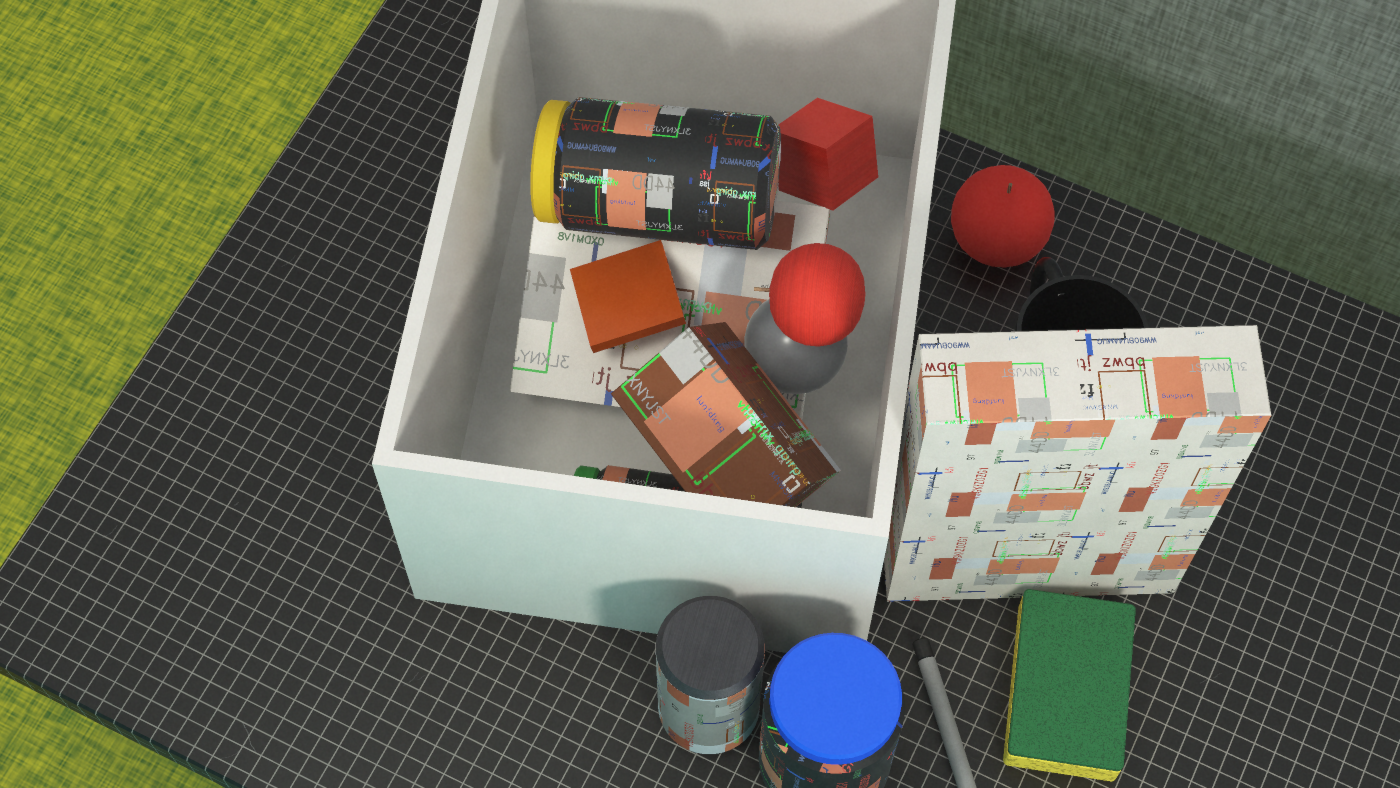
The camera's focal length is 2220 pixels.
Estimate how far the jar @ (831,715) lies from the cube @ (827,153) in the physical scene.
(1) 13 centimeters
(2) 18 centimeters
(3) 37 centimeters
(4) 26 centimeters

(3)

Need depth of the cube @ (827,153) from the camera.
(1) 39 centimeters
(2) 75 centimeters
(3) 144 centimeters

(3)

Which object, the point at (58,240) or the jar @ (831,715), has more distance to the camera?
(1) the jar @ (831,715)
(2) the point at (58,240)

(2)

What distance is the sponge @ (1070,685) from the camera at?
(1) 259 centimeters
(2) 142 centimeters
(3) 470 centimeters
(4) 78 centimeters

(2)

I want to know how far the point at (30,97) is from the camera.
(1) 246 centimeters
(2) 105 centimeters
(3) 161 centimeters
(4) 69 centimeters

(1)

Camera distance of the point at (786,773)?
(1) 58 centimeters
(2) 88 centimeters
(3) 135 centimeters
(4) 38 centimeters

(3)

